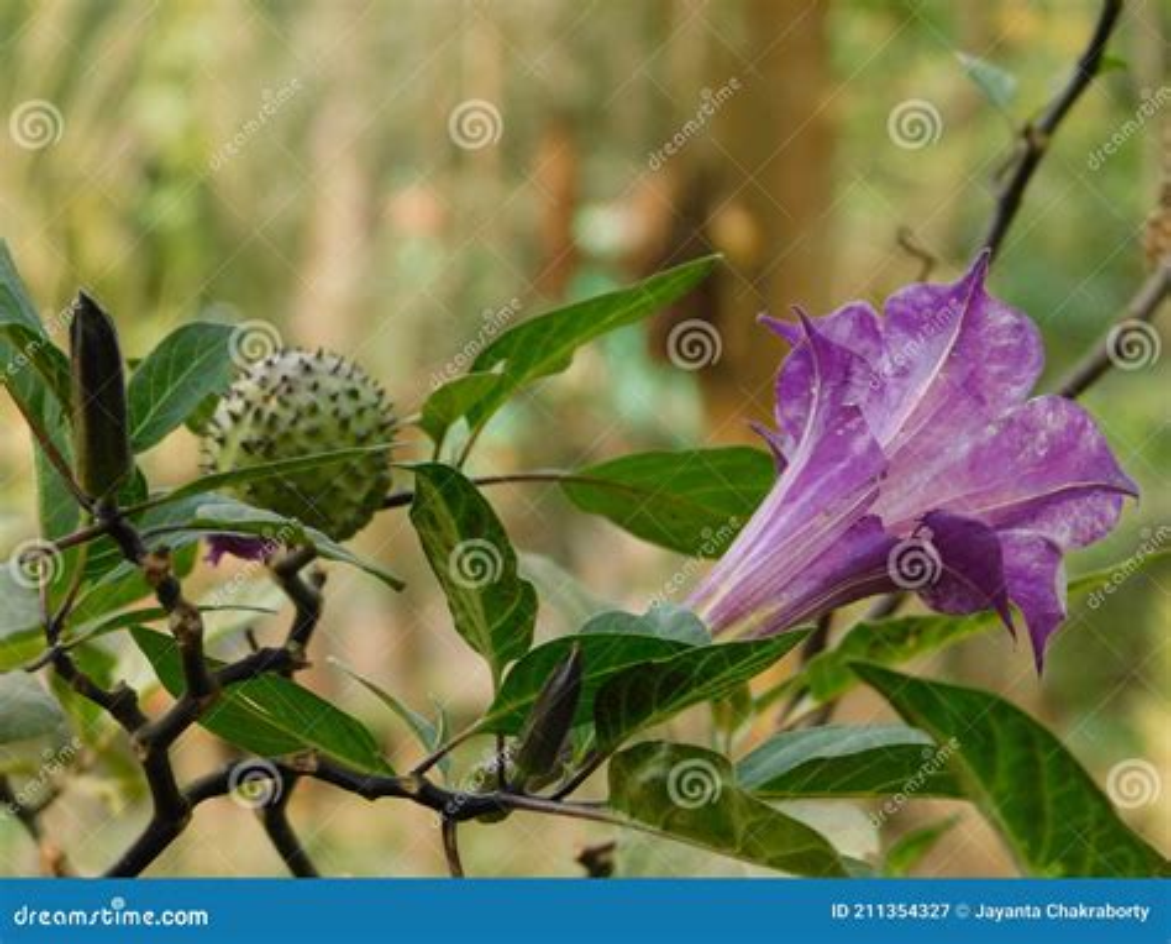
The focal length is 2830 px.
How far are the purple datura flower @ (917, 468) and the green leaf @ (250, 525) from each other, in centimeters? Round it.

19 centimeters

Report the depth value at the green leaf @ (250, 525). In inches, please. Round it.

28 inches

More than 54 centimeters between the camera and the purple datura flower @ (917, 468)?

yes

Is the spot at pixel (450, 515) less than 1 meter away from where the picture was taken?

yes

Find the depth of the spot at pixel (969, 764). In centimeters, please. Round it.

82 centimeters

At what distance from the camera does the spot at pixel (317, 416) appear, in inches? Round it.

35 inches

